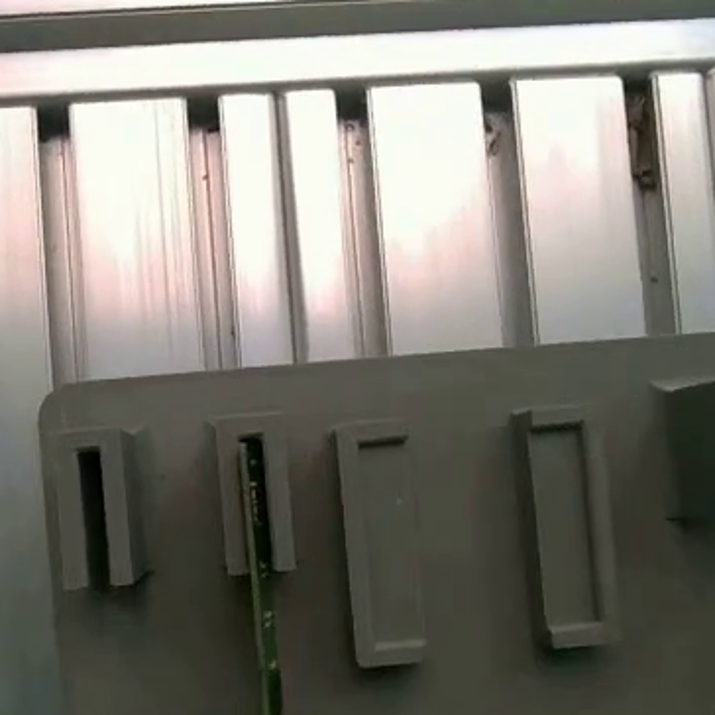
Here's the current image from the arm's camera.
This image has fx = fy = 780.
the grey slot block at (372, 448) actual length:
0.06 m
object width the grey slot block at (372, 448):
0.02 m
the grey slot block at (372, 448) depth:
0.19 m
